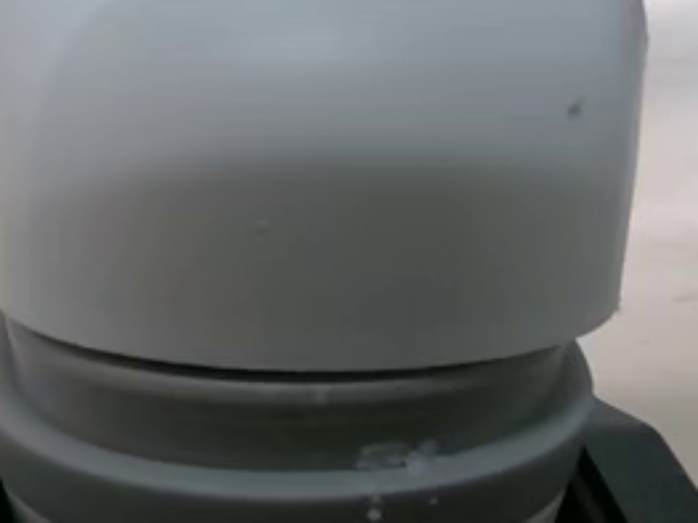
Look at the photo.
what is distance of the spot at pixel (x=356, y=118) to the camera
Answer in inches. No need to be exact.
I'd say 2 in.
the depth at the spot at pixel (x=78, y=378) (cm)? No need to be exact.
Approximately 6 cm.
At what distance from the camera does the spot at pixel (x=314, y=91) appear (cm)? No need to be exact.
Roughly 6 cm from the viewpoint.
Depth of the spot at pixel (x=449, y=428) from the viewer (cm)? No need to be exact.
The camera is 6 cm from the spot at pixel (x=449, y=428).
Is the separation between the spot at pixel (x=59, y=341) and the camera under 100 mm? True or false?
True.
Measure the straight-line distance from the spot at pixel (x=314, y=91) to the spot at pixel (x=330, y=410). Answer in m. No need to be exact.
Around 0.02 m.
